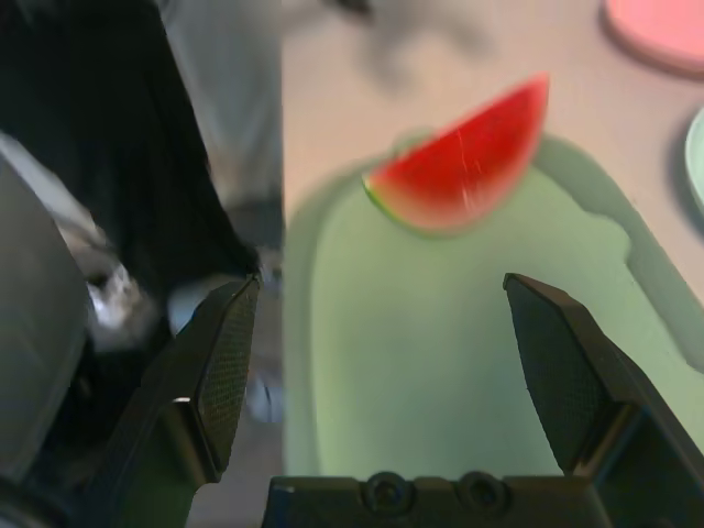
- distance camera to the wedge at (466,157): 0.251 m.
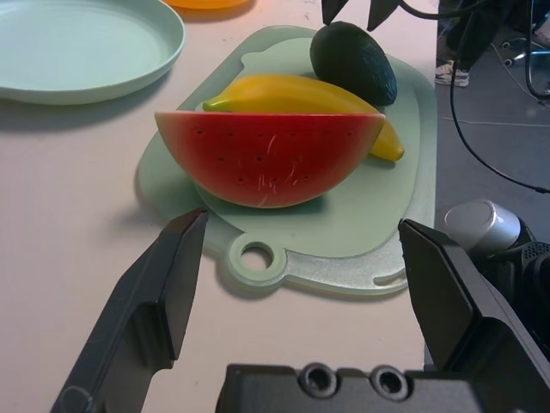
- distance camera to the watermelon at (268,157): 0.198 m.
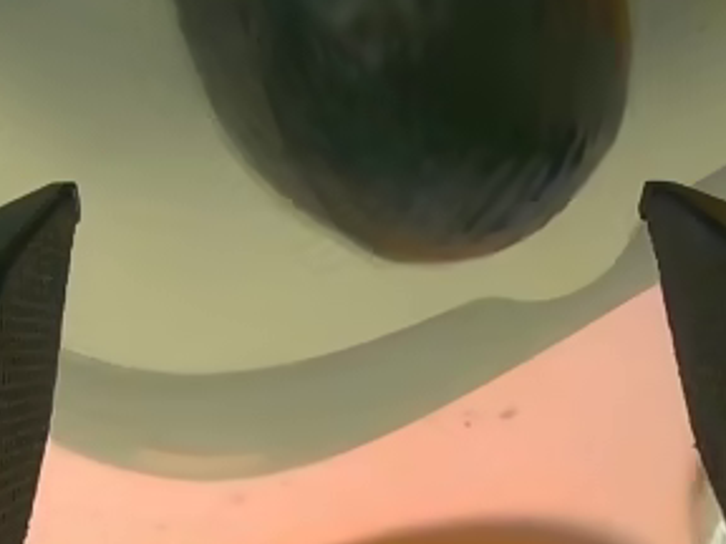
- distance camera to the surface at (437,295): 0.221 m.
